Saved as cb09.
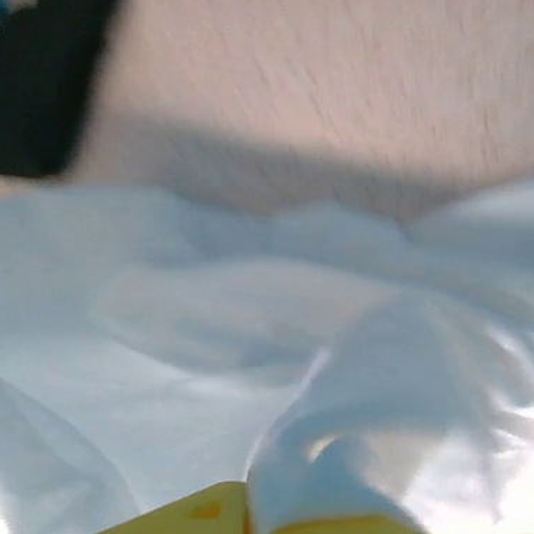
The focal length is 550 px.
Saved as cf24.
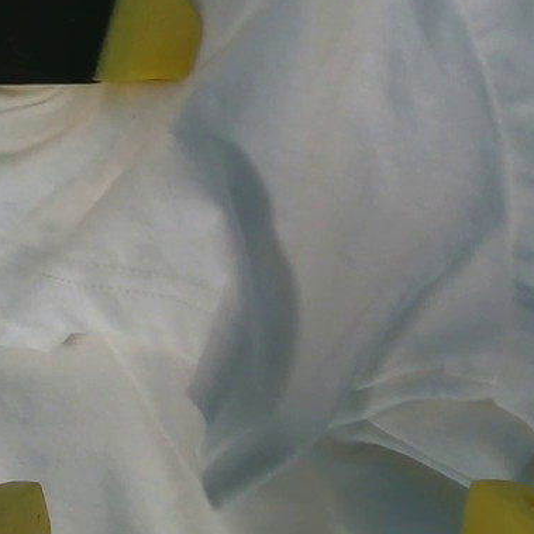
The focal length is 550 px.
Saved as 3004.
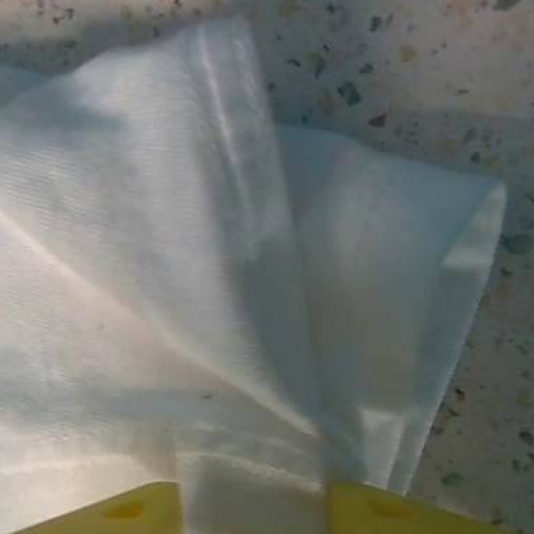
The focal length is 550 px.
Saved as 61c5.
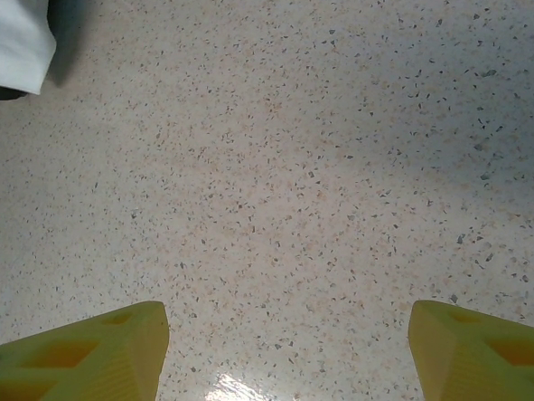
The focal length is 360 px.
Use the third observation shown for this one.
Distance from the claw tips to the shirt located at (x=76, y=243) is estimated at 5 cm.
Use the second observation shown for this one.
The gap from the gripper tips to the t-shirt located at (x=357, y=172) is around 9 cm.
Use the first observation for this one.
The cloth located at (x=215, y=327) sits 23 cm from the gripper's fingertips.
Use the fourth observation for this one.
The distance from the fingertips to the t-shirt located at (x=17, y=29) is 40 cm.
